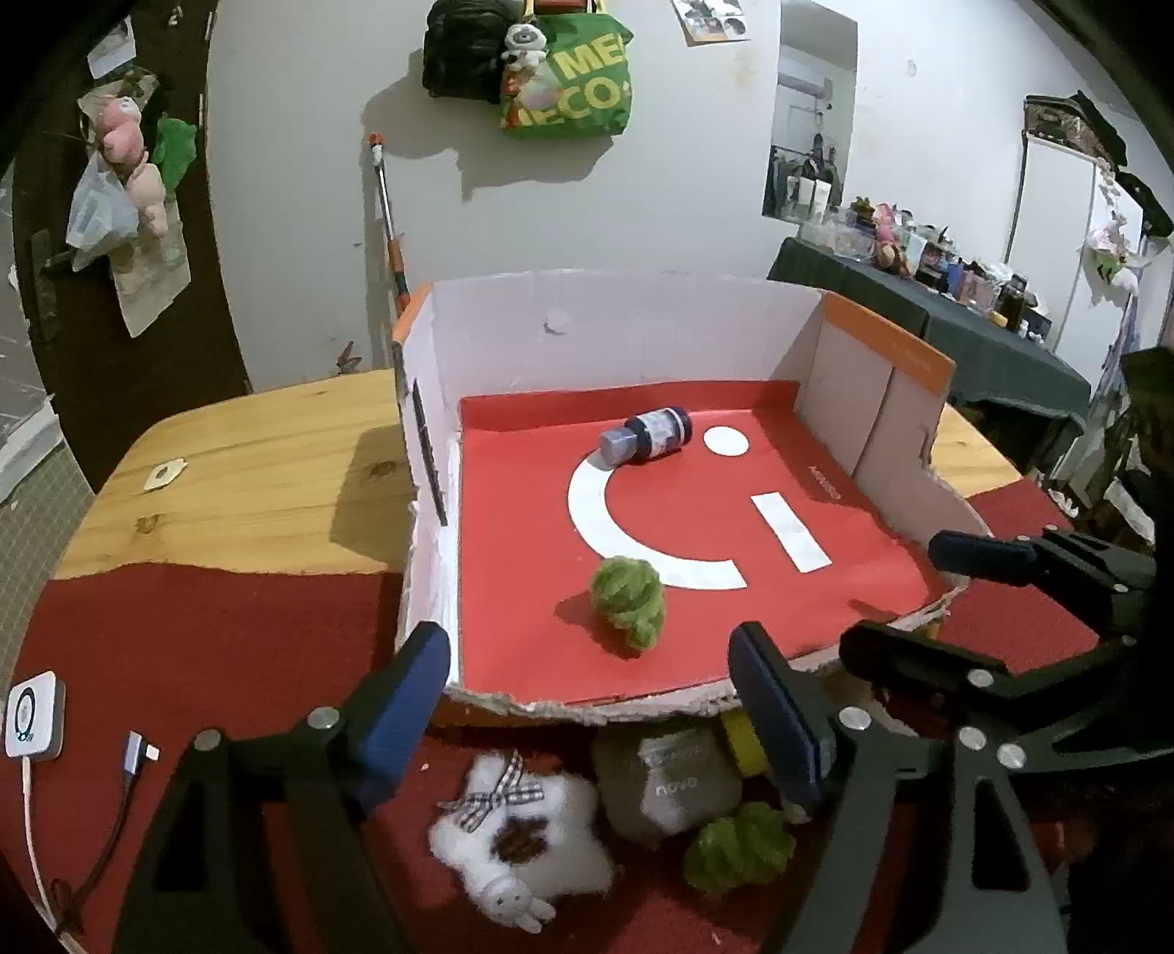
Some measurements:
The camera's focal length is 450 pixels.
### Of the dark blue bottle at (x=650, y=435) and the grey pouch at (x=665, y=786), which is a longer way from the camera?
the dark blue bottle

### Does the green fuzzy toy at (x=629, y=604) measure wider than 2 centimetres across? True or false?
true

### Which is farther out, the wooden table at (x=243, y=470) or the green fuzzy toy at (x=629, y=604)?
the wooden table

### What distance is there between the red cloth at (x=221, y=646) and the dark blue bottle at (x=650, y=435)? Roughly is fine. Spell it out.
twenty-six centimetres

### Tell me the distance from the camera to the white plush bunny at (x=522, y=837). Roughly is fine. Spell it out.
eleven centimetres

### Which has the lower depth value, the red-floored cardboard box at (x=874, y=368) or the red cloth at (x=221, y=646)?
the red cloth

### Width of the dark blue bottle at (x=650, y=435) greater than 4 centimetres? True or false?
false

